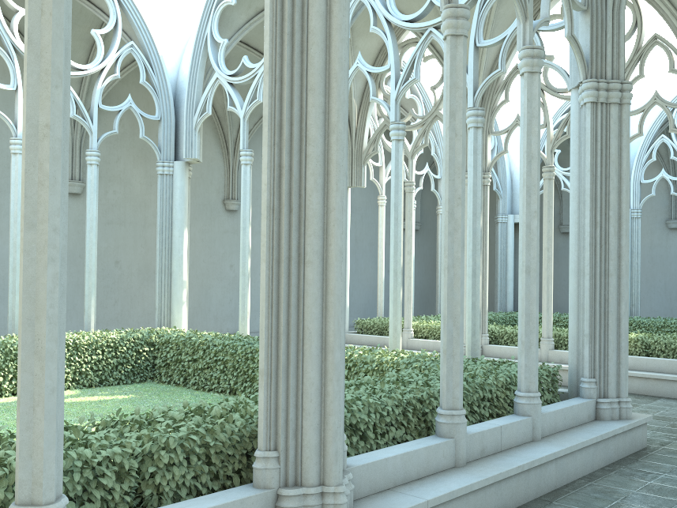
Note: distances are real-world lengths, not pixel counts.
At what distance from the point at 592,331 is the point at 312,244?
14.8 ft

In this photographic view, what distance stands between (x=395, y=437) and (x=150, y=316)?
1344 centimetres

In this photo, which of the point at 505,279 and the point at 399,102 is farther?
the point at 505,279

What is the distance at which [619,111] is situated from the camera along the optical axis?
769 centimetres

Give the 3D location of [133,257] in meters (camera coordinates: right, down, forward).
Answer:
(-5.10, 0.10, 17.65)

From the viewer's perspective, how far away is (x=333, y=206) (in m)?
4.25

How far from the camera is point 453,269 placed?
5.61m

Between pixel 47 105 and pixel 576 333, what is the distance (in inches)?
248

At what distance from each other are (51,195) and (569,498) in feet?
15.8

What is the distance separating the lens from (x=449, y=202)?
5625 millimetres

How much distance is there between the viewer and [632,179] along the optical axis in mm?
20376

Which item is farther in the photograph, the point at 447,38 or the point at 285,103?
the point at 447,38

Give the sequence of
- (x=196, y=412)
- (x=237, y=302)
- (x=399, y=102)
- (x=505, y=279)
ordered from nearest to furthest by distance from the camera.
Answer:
(x=196, y=412)
(x=399, y=102)
(x=237, y=302)
(x=505, y=279)

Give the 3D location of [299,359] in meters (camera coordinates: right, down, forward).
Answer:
(-0.24, 0.64, 4.23)

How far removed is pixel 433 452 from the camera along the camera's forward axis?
17.4 ft

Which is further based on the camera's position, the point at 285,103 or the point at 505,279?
the point at 505,279

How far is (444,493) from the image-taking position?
4805 mm

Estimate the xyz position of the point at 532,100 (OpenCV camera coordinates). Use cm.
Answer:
(183, -145, 661)

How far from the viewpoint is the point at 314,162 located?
4.25m

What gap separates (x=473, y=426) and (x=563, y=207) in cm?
2165

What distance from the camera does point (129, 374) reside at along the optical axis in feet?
38.3

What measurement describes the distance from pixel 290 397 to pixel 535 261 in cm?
328

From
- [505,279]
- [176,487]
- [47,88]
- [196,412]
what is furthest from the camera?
[505,279]
